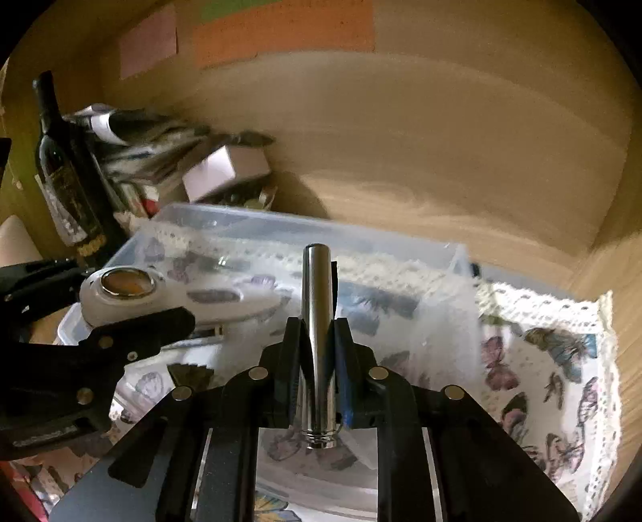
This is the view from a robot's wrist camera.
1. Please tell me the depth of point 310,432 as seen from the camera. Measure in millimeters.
89 millimeters or so.
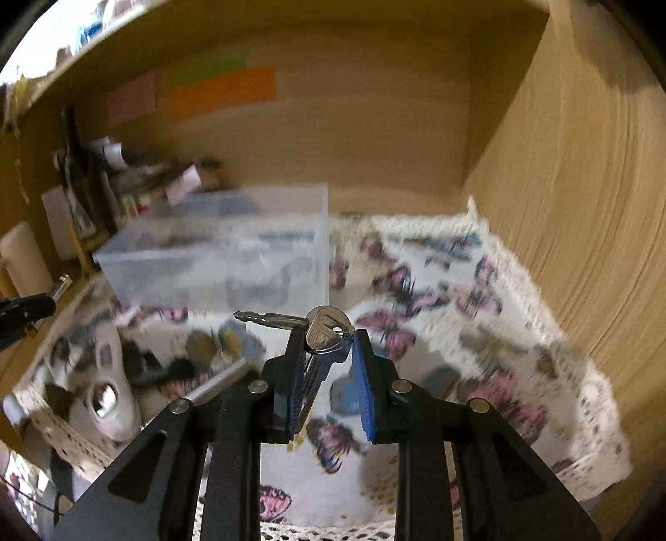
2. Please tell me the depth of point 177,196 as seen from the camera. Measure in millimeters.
355 millimeters or so.
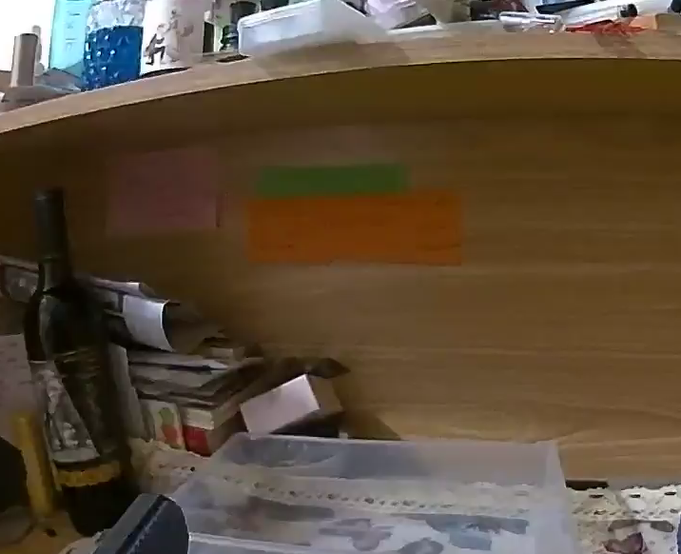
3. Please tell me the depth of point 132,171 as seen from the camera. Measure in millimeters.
610 millimeters or so.
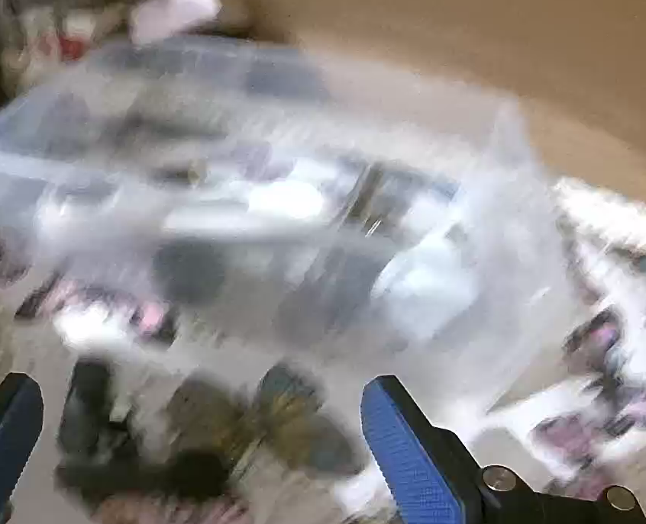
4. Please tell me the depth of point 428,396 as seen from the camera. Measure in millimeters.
194 millimeters or so.
